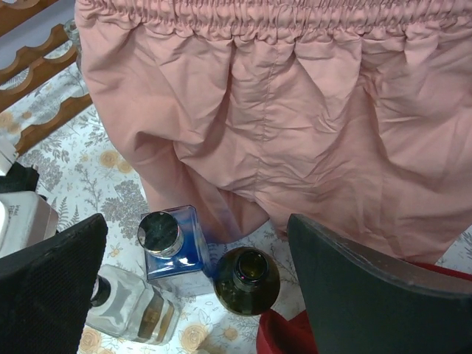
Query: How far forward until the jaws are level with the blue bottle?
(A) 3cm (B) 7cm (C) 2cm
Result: (A) 3cm
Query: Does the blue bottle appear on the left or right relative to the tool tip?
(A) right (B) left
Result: (B) left
